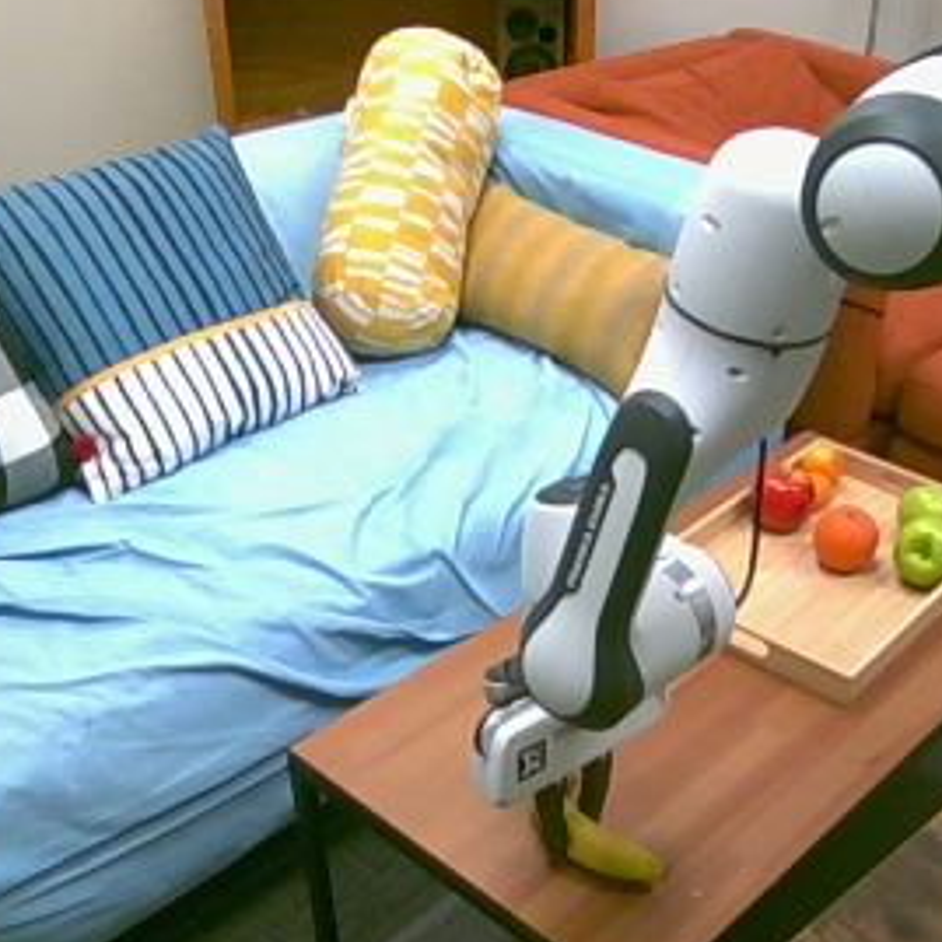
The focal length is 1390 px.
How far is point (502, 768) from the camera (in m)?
1.103
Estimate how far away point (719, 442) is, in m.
0.896
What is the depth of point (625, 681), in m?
0.956
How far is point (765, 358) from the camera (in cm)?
88.4
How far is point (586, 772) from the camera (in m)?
1.204
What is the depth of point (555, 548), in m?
1.052
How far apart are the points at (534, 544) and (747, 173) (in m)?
0.339
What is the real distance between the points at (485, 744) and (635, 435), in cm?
31.6
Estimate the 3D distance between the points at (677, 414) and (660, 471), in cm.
3.9
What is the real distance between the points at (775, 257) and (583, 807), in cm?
55.8
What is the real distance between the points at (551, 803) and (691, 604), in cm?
26.0
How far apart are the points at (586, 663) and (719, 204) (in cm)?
31.8
